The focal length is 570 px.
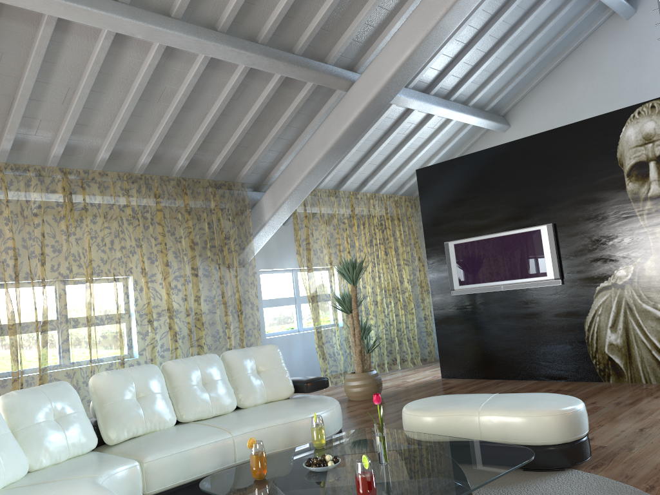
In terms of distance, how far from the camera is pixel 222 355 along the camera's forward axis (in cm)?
414

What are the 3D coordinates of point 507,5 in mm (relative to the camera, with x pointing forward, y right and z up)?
(6149, 1910, 2604)

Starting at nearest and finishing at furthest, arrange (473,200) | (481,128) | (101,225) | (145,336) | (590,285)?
(590,285) < (473,200) < (481,128) < (145,336) < (101,225)

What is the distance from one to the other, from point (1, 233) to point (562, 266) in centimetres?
912

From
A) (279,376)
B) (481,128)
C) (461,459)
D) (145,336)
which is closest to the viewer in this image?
(461,459)

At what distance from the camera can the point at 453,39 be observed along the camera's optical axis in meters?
6.20

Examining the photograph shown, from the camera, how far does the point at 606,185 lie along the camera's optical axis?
5.57 m

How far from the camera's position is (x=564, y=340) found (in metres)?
5.88

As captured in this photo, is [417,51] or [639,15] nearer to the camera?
[417,51]

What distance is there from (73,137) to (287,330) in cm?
405

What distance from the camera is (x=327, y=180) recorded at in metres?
7.63

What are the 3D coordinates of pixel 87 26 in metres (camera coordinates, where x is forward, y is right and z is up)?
(4.33, -1.83, 1.68)

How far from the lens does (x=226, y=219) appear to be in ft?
39.9

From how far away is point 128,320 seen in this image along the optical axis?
1051 cm

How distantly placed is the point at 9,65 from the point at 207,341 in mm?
7472

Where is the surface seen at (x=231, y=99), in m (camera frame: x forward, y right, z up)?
(5.65, -0.97, 1.46)

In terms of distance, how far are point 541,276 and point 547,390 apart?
1.19m

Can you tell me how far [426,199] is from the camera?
7.10 meters

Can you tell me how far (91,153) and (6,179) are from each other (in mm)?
5570

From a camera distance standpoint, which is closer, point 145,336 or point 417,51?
point 417,51

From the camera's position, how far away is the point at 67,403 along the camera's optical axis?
10.5 feet

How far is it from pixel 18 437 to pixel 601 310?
5.06 metres

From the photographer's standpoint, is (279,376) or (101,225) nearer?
(279,376)
